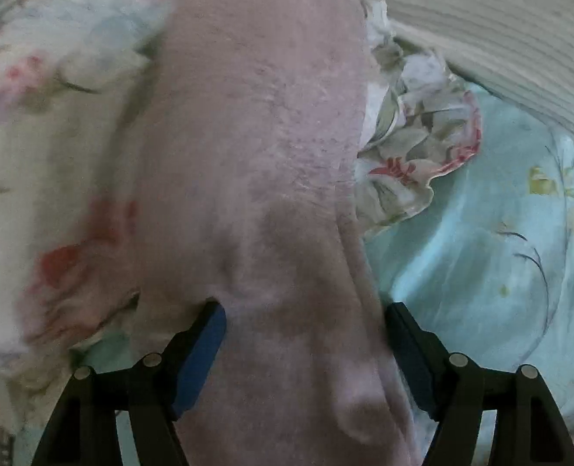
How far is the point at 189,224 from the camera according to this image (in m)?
0.122

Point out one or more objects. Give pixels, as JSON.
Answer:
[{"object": "floral quilt", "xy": [28, 126]}]

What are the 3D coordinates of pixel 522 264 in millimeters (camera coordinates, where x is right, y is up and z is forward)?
(149, -20, 122)

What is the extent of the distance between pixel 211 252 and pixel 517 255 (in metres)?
0.182

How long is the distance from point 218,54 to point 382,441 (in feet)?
0.666

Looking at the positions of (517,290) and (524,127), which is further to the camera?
(524,127)

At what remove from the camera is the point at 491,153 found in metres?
0.161

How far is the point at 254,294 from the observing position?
119 millimetres

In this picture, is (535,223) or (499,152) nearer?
(535,223)

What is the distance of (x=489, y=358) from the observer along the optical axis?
0.348ft

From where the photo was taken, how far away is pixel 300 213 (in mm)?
132

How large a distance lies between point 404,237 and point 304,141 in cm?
8.0

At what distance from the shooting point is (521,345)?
4.02 inches

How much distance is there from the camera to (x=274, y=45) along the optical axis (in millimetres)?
126

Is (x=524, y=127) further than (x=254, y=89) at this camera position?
Yes

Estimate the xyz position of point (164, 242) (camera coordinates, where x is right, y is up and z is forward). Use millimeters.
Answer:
(-59, -4, 121)

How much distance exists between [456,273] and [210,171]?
0.145 meters

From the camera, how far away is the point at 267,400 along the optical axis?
0.098m
